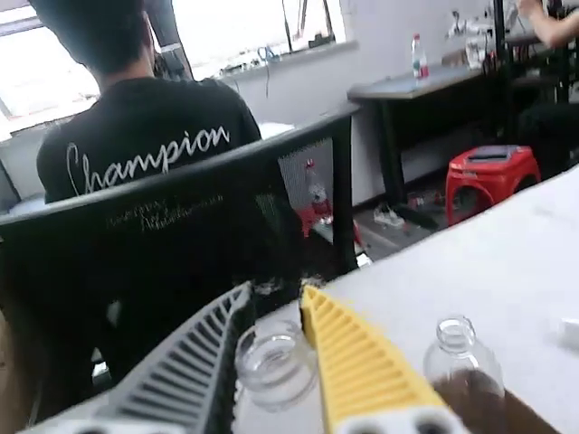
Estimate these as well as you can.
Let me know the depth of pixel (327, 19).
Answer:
2.0 m.
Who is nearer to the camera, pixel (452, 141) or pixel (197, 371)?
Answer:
Pixel (197, 371).
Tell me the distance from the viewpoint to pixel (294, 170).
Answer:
0.6 m.
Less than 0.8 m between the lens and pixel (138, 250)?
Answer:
Yes.
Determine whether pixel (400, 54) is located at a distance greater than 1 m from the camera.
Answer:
Yes.
